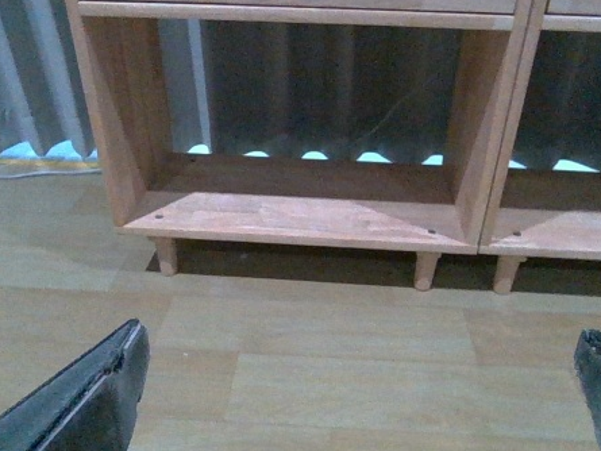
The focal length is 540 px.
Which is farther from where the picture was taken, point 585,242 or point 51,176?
point 51,176

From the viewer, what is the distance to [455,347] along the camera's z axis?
2.698 feet

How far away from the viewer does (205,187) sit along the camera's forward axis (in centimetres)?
103.2

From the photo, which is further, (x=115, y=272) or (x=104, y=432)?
(x=115, y=272)

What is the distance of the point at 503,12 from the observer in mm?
671

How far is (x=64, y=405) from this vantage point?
75 millimetres

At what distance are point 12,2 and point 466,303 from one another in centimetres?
107.4

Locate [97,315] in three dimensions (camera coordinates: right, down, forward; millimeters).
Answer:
(-324, 144, 866)

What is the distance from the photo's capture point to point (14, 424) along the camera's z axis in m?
0.072

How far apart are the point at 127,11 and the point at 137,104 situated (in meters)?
0.236

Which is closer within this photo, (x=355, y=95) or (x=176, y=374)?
(x=176, y=374)

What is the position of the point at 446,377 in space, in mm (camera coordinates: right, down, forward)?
(212, 221, 776)

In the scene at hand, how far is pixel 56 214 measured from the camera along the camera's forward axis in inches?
42.86

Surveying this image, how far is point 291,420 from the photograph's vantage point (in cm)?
71.3

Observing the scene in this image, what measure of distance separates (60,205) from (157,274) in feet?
1.048

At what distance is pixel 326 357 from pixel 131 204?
0.434 m

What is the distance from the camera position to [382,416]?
71.8cm

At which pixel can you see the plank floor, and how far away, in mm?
(314, 401), 737 mm
